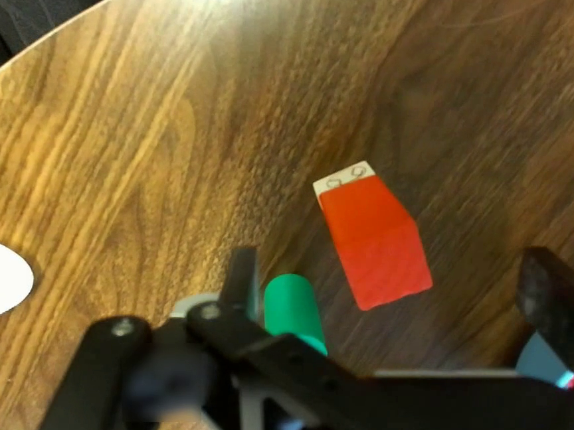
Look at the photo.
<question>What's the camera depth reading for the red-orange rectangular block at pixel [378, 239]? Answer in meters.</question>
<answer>0.170 m</answer>
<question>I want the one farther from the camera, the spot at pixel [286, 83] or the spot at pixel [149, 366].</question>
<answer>the spot at pixel [286, 83]</answer>
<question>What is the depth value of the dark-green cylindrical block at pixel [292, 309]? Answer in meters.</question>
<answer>0.245 m</answer>
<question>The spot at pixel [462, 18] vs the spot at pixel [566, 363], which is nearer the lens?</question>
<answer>the spot at pixel [566, 363]</answer>
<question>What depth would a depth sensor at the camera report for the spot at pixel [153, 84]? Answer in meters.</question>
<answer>0.235 m</answer>
